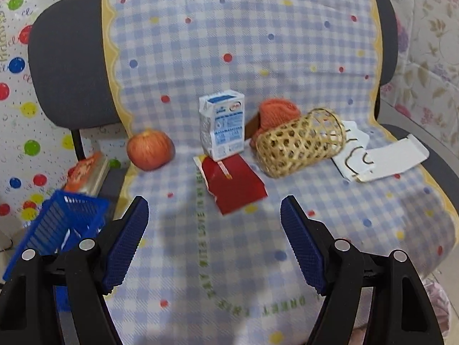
Pick the farther one: the tipped wicker basket located at (301, 146) or the milk carton located at (221, 126).
=> the milk carton
Before the grasp: does the milk carton located at (221, 126) fit within a 3.6 cm grip aperture?
=> no
Quick one: depth of the red wrapper located at (234, 184)?
=> approximately 32.8 cm
How distant is the red wrapper located at (234, 184) from the milk carton located at (221, 126)?
=> approximately 9.6 cm
Please estimate the real-world length of the milk carton located at (221, 126), taking its longest visible dimension.
=> approximately 11.6 cm
